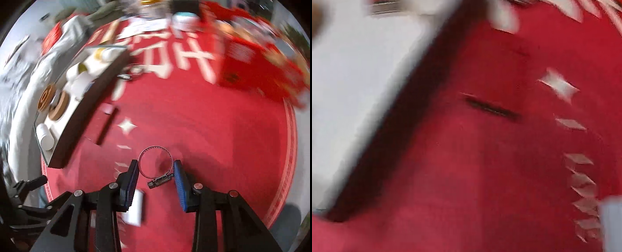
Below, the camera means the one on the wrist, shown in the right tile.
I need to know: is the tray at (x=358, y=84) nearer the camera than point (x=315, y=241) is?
No
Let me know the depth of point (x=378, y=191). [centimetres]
14.3 centimetres or so.
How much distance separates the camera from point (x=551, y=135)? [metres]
I'd say 0.183 metres.
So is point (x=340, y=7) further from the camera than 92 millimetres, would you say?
Yes
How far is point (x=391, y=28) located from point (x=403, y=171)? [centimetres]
10.5 centimetres or so.
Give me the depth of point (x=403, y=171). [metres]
0.151 metres, roughly.
